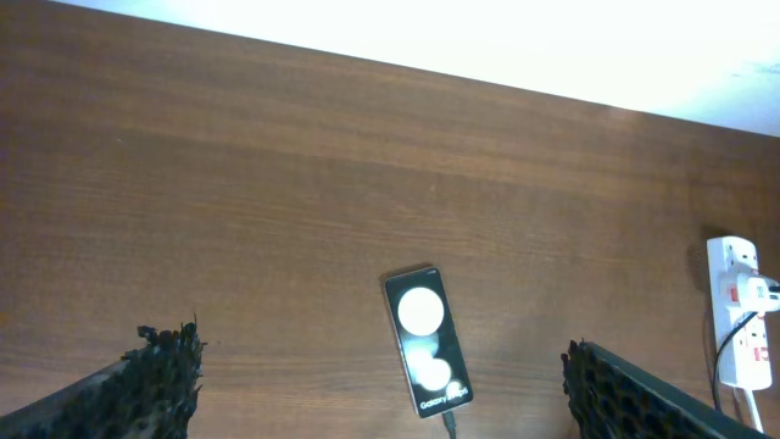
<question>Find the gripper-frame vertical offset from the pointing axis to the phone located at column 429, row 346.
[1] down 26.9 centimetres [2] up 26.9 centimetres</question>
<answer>1</answer>
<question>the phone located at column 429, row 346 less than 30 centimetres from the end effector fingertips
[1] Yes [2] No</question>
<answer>2</answer>
